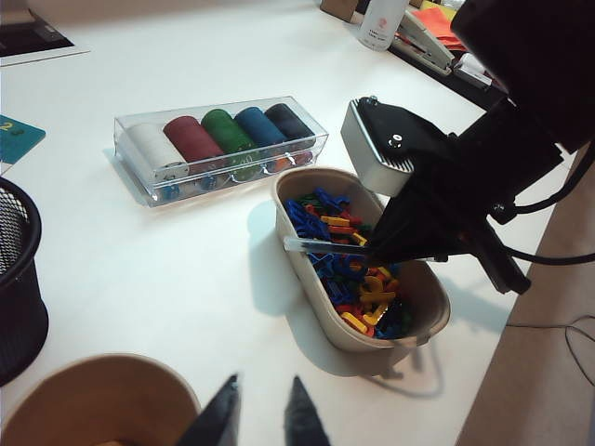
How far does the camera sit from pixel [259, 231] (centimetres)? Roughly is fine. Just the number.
39
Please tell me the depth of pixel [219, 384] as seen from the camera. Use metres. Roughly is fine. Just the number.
0.29
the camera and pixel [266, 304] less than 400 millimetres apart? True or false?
true
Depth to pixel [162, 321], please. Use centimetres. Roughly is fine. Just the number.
30
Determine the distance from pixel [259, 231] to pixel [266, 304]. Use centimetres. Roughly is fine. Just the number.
8
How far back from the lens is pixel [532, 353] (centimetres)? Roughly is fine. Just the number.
153
